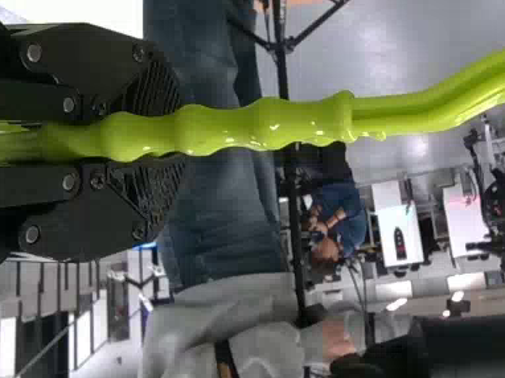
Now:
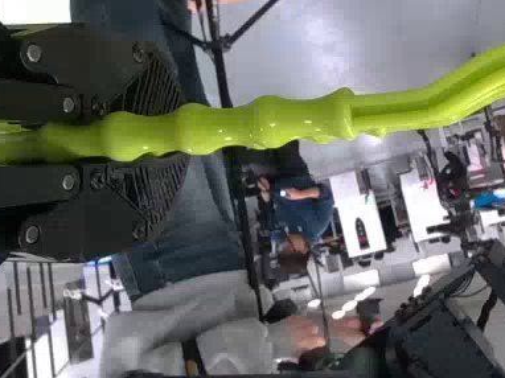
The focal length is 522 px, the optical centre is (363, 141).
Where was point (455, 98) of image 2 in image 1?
moved
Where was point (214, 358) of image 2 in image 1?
[246, 362]
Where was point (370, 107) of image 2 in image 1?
moved
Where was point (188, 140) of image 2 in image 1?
moved
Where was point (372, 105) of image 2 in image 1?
moved
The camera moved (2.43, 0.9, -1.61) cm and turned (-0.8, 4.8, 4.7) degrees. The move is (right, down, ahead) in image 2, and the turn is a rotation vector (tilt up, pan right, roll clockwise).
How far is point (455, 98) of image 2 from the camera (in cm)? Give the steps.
Same point in image 1: it moved, so can't triangulate
Depth ≈ 14.8 cm
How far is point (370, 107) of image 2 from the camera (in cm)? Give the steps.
Same point in image 1: it moved, so can't triangulate
Depth ≈ 14.6 cm
